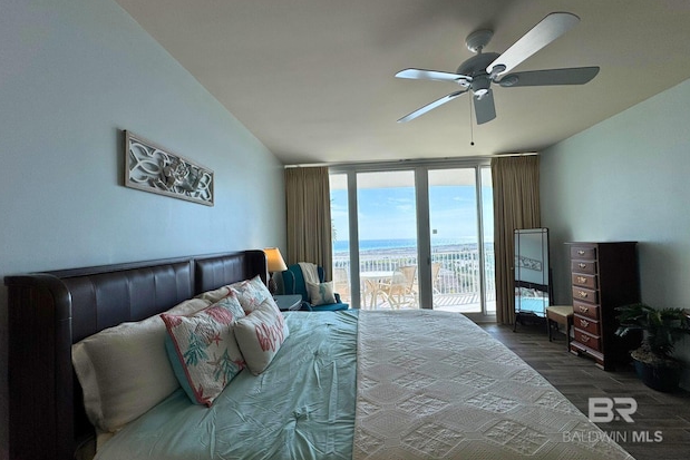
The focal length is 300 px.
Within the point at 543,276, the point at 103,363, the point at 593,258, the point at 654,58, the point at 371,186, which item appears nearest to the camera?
the point at 103,363

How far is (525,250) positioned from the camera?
4199 mm

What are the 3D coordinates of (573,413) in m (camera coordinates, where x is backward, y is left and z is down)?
(-1.06, -0.82, 0.66)

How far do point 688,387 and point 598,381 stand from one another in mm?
602

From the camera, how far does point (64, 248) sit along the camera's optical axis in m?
1.19

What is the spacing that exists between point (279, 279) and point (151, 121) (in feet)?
8.80

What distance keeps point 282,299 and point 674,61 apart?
12.4 feet

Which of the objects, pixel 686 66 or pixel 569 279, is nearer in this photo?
pixel 686 66

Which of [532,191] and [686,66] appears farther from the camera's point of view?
[532,191]

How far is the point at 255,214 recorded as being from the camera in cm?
346

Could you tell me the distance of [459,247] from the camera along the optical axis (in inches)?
186

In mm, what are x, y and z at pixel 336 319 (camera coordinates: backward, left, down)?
(-2390, 72, 718)

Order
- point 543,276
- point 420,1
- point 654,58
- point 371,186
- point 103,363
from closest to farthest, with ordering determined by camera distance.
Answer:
1. point 103,363
2. point 420,1
3. point 654,58
4. point 543,276
5. point 371,186

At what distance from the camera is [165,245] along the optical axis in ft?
6.00

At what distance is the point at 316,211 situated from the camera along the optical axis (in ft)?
15.4

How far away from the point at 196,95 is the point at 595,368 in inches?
173

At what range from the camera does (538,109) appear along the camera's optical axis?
9.75 ft

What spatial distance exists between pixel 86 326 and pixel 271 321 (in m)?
0.86

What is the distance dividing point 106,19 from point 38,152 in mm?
799

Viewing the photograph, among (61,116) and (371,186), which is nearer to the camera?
(61,116)

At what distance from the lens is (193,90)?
7.18ft

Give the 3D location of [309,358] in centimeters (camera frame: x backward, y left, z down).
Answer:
(-164, 20, 71)

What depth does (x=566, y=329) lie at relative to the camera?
3.42 m
